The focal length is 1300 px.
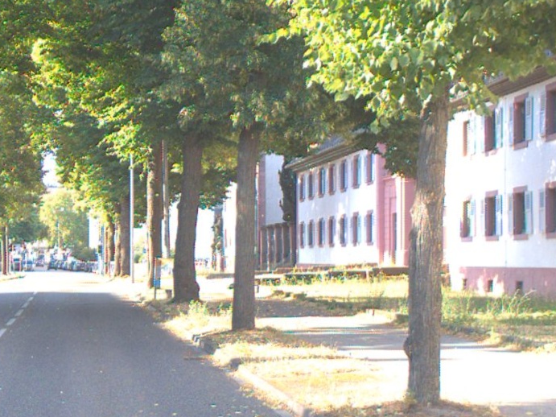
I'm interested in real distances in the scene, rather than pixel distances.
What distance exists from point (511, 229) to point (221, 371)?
100 ft

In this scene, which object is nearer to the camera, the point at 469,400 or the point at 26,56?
the point at 469,400

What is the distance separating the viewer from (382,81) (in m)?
12.0

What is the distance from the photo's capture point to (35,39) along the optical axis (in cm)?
3968

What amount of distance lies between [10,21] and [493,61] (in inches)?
1131

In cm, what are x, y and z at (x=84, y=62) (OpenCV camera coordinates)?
(-590, -429, 3958)

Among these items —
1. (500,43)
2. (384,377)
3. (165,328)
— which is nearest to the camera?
(500,43)

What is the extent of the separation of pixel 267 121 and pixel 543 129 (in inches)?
925

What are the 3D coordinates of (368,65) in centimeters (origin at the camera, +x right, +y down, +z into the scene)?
(78, -118, 1149)

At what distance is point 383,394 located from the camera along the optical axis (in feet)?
42.9

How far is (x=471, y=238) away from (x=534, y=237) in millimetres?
6789

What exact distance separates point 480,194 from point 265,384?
1412 inches

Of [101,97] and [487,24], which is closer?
[487,24]

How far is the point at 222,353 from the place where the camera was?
19.2 meters

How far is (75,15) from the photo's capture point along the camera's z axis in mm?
39297

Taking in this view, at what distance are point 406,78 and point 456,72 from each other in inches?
17.7

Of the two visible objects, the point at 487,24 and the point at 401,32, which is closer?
the point at 487,24

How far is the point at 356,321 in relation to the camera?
1063 inches

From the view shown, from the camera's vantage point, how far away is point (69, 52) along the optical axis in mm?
38819

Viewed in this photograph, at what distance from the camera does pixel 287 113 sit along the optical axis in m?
22.0

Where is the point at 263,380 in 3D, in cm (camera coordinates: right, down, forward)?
(-17, 194, 1543)

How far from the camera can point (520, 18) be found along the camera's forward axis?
1167 cm

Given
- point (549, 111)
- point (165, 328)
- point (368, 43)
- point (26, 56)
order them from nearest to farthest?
point (368, 43)
point (165, 328)
point (26, 56)
point (549, 111)
